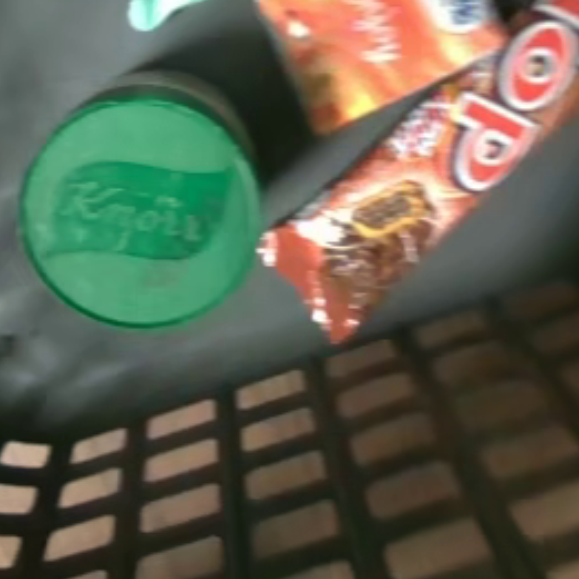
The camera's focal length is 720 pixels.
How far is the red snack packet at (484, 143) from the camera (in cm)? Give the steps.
Physical size: about 4.2 cm
Edges: (435, 92), (511, 172)
Size in pixels = sqrt((511 - 435)^2 + (172 - 92)^2) = 110 px
Depth = focal length * physical size / size in pixels = 720 * 4.2 / 110 = 27.5 cm
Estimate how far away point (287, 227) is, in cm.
27.9
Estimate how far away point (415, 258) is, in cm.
27.7
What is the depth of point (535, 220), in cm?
28.5
